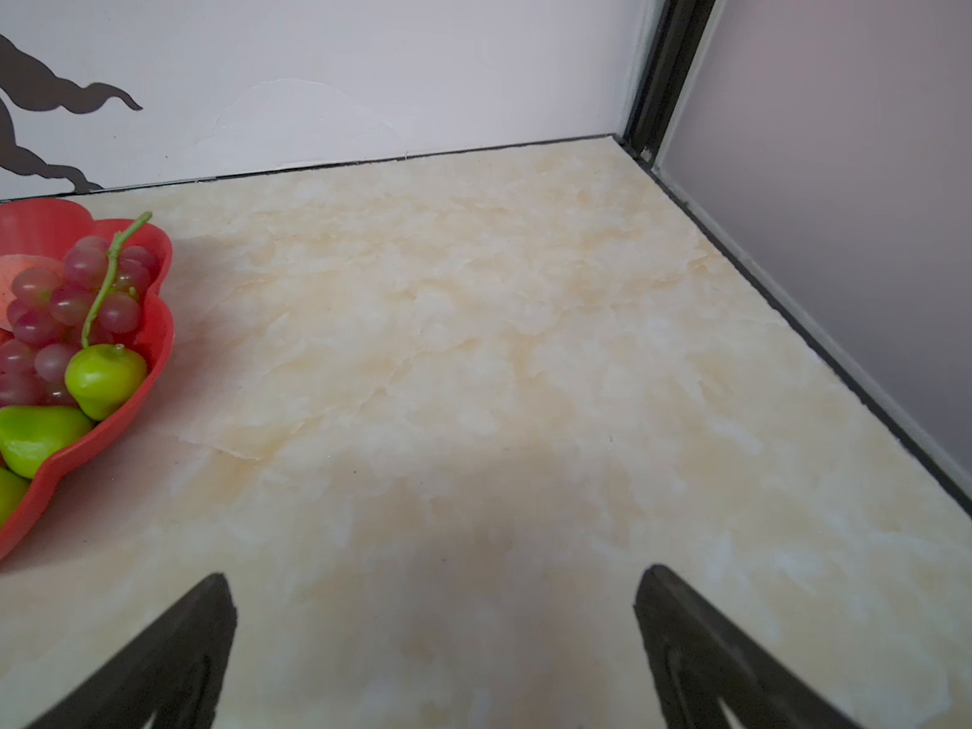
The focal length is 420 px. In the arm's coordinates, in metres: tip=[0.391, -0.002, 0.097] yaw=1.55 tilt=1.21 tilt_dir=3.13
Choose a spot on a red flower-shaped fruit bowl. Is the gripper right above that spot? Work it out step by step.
Red flower-shaped fruit bowl: at (36, 220)
Going straight down, the gripper lands at: (440, 661)
Error right in the image ~ -0.246 m
Error up in the image ~ 0.209 m
Image right, in the arm's axes = (cos(yaw), sin(yaw)) = (cos(1.55), sin(1.55)) = (0.021, 1.000)
Image up, in the arm's axes = (-sin(yaw), cos(yaw)) = (-1.000, 0.021)
Move = error right * image right + error up * image up = -0.246 * (0.021, 1.000) + 0.209 * (-1.000, 0.021) = (-0.214, -0.242) m
Goal = tip + move = (0.391, -0.002) + (-0.214, -0.242) = (0.177, -0.244) m
Length of the move = sqrt((-0.214)**2 + (-0.242)**2) = 0.323 m
Lined up (within 0.02 m)? 0.323 >= 0.02, so no
